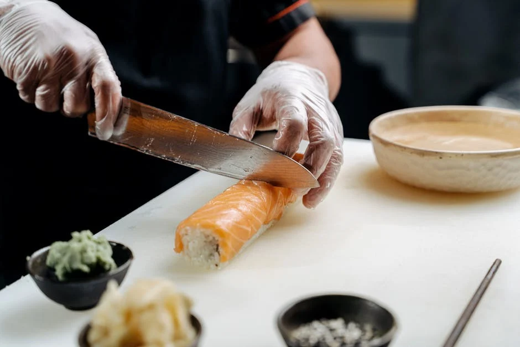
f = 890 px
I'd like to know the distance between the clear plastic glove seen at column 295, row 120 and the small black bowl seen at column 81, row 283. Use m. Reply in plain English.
Estimated: 0.249 m.
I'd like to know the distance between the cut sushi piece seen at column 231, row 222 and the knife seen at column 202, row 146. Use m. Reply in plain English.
Estimated: 0.092 m.
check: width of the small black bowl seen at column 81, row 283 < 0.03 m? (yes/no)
No.
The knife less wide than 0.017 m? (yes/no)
No.
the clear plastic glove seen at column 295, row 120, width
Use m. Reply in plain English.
I'd estimate 0.082 m.
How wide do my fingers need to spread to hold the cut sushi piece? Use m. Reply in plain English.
About 0.047 m, judging by the image.
